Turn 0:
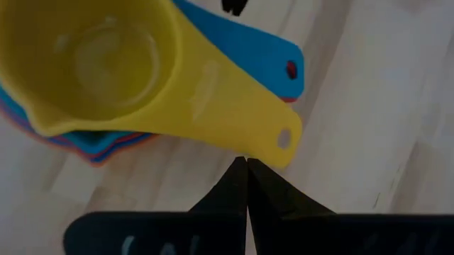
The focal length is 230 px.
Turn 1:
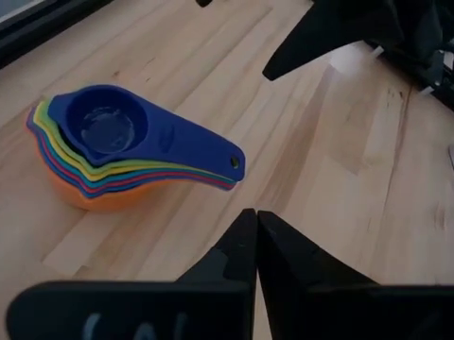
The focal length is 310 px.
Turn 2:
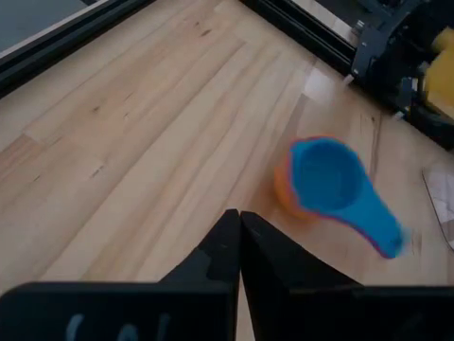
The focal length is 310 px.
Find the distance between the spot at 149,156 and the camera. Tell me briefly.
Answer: Roughly 30.3 cm from the viewpoint.
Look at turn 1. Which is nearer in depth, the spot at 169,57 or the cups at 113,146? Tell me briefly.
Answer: The nearer one is the cups at 113,146.
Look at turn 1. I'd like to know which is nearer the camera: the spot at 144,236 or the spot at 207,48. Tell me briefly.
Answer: The spot at 144,236, I think.
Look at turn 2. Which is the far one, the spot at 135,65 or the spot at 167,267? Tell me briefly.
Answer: The spot at 135,65, I'd say.
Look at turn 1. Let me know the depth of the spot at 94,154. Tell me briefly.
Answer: Looks like 18.4 cm.
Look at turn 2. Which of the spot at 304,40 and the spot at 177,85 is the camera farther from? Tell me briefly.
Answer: I'd go with the spot at 304,40.
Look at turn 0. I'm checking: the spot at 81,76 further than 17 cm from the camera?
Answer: No
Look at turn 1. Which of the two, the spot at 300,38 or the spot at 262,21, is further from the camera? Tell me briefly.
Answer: The spot at 262,21, by depth.
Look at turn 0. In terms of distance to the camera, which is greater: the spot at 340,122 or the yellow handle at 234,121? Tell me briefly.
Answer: Looks like the spot at 340,122.
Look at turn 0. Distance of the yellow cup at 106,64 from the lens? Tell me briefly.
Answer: 9.5 cm from the camera.
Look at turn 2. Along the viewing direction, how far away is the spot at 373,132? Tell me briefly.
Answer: It's 49.1 cm away.
